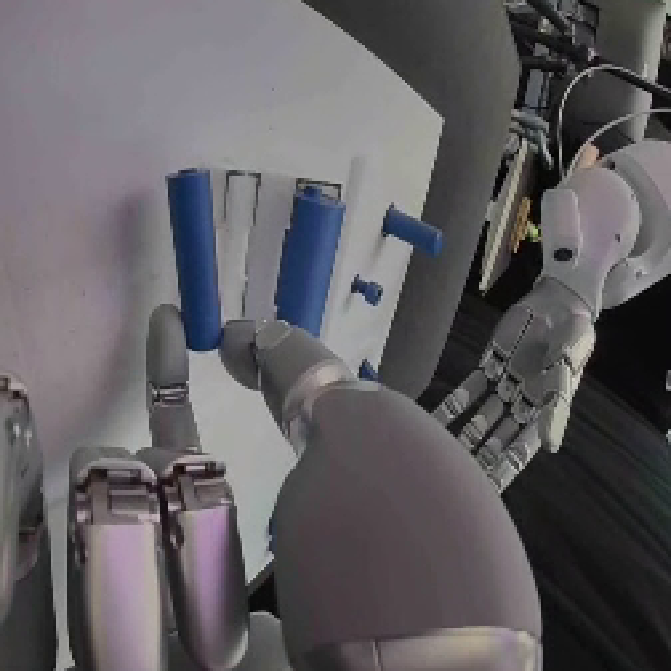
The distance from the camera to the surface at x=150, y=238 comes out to 12 centimeters.
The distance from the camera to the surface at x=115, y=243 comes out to 11 centimeters.
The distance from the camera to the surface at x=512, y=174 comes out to 150 centimeters.
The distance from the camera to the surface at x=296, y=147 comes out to 17 centimeters.
